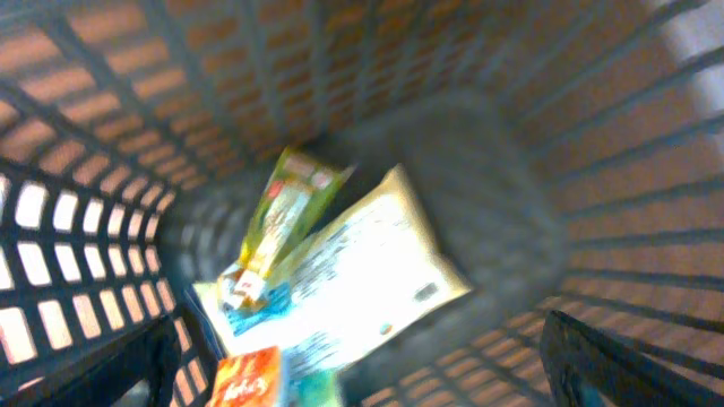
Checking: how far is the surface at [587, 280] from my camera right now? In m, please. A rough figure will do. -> 0.32m.
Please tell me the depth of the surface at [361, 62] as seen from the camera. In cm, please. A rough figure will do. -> 26cm.
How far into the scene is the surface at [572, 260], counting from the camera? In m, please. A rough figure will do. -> 0.35m.
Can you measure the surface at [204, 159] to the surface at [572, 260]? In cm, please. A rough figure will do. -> 34cm.
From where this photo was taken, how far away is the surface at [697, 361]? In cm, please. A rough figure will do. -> 20cm.
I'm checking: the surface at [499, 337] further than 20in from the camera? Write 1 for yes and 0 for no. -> 0
